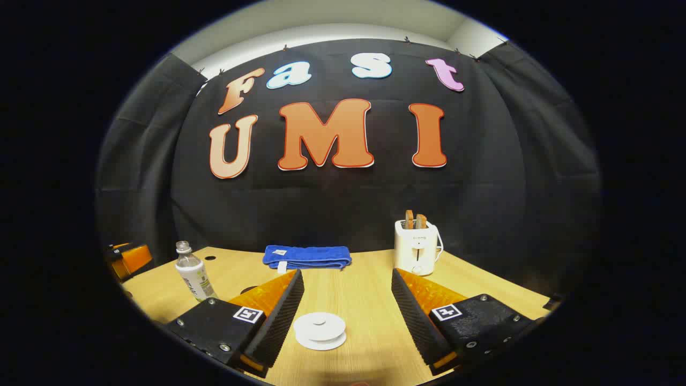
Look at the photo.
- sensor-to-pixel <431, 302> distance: 8.0 cm.
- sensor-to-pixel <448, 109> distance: 60.8 cm.
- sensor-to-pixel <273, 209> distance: 71.4 cm.
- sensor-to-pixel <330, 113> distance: 66.9 cm.
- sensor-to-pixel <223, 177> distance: 67.3 cm.
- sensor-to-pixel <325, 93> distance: 65.2 cm.
